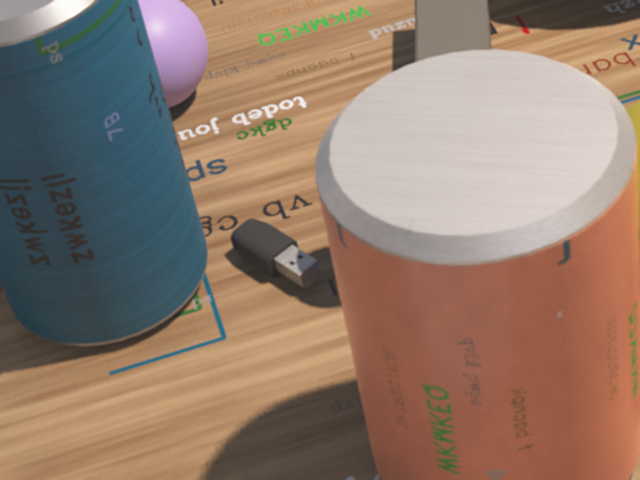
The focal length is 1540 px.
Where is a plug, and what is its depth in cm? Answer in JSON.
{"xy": [274, 252], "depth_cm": 48.2}
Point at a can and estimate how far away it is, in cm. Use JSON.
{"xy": [489, 268], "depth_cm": 33.0}
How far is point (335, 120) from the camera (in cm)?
36.8
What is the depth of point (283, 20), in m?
0.593
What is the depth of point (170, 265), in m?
0.468
